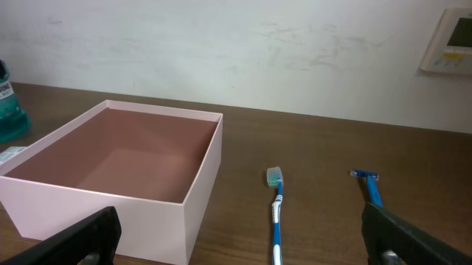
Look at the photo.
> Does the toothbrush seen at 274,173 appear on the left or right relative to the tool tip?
right
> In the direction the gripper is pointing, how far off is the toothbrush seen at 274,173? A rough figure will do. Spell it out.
twenty-four centimetres
